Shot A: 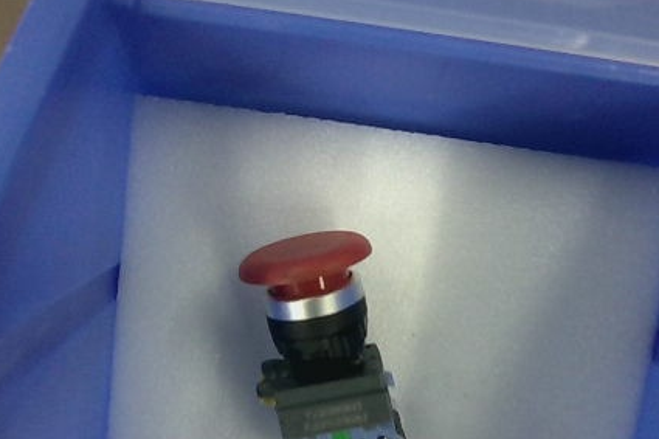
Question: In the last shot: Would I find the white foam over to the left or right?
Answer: Right.

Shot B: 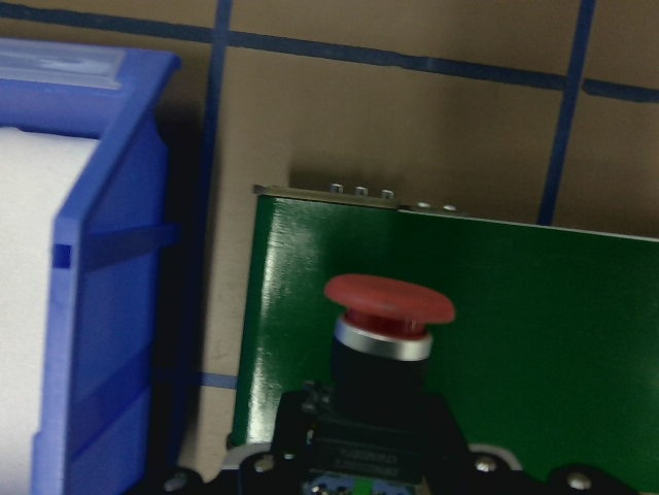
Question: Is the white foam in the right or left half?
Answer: Left.

